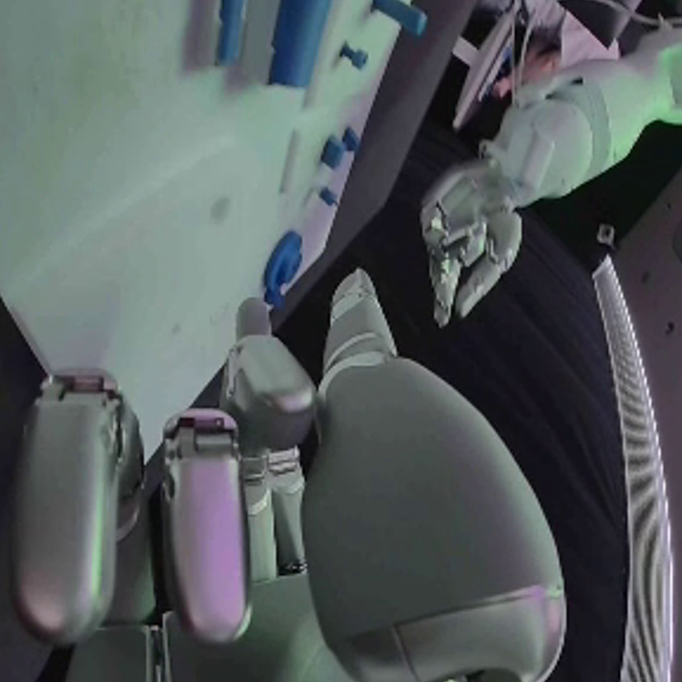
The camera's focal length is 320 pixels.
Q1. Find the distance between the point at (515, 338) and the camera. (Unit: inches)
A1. 55.6 in or so.

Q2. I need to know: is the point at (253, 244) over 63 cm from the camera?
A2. no

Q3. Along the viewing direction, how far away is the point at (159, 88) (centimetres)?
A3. About 11.3 cm.

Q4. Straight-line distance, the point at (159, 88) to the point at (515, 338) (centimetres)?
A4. ~159.5 cm

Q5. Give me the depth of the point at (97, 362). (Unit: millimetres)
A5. Looks like 156 mm.

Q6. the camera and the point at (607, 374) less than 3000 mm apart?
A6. yes

